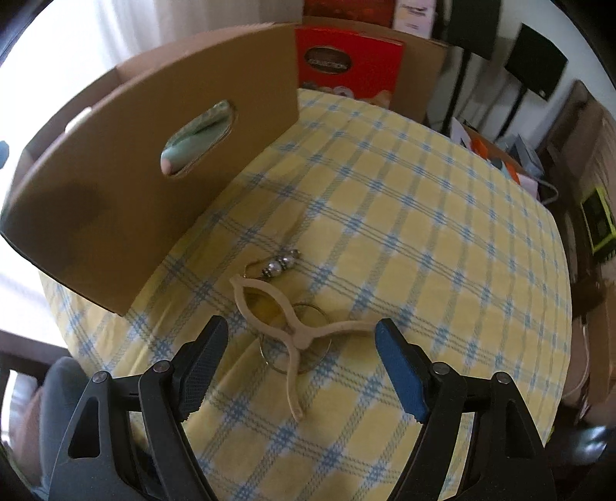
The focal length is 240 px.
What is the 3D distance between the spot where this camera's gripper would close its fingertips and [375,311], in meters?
0.043

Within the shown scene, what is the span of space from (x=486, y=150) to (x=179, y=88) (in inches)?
26.43

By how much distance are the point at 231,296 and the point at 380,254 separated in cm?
9.9

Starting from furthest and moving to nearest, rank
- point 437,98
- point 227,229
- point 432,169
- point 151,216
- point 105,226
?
point 437,98 > point 432,169 > point 227,229 > point 151,216 > point 105,226

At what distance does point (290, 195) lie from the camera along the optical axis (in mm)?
175

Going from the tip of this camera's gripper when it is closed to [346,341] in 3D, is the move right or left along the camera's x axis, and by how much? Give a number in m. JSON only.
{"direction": "right", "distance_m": 0.024}

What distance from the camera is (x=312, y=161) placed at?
19.4cm

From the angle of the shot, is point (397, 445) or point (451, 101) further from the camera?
point (451, 101)

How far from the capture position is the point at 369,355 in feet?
0.404

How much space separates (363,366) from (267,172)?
6.31 inches

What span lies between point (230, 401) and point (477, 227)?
22.8 cm

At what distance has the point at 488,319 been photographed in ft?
0.425

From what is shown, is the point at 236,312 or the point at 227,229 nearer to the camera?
the point at 236,312

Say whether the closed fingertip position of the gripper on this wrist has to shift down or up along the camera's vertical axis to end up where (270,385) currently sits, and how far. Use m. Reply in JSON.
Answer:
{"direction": "down", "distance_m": 0.034}

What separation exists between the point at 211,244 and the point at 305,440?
5.35 inches

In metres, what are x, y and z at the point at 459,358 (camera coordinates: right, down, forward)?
(0.101, 0.067, 0.119)

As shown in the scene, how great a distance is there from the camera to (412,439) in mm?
97

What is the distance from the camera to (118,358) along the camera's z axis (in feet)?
0.366

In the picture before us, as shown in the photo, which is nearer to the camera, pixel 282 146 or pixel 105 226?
pixel 105 226

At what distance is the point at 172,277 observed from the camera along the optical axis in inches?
5.57

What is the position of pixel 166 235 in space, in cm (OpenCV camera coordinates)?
(-9.3, -1.3, 14.2)

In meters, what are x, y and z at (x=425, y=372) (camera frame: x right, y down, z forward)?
(0.044, 0.042, 0.070)

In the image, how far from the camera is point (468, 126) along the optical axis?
64.3 cm

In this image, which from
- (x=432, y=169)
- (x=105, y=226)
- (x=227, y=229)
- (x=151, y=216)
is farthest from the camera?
(x=432, y=169)

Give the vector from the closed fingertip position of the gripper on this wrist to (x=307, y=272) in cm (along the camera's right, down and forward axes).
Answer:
(0.2, -2.6, 1.7)

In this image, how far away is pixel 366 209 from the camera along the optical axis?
171 millimetres
